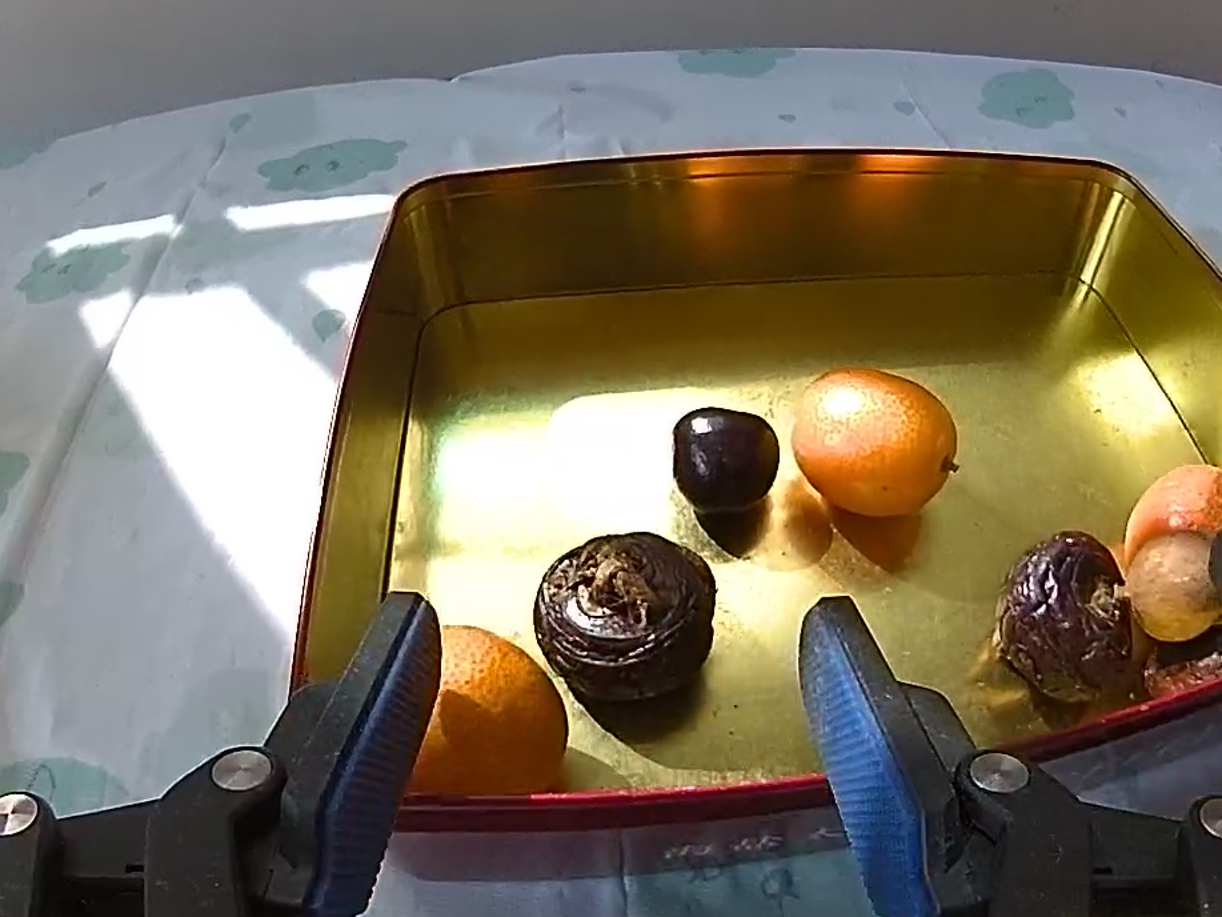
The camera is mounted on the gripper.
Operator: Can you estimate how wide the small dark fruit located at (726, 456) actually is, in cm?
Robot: 2.6cm
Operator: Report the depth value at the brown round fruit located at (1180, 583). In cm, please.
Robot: 13.4cm
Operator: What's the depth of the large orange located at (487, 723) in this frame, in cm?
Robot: 12.9cm
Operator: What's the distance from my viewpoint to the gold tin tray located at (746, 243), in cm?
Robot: 25.3cm
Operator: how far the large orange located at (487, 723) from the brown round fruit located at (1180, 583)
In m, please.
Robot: 0.137m
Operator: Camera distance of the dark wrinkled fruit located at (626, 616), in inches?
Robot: 6.2in
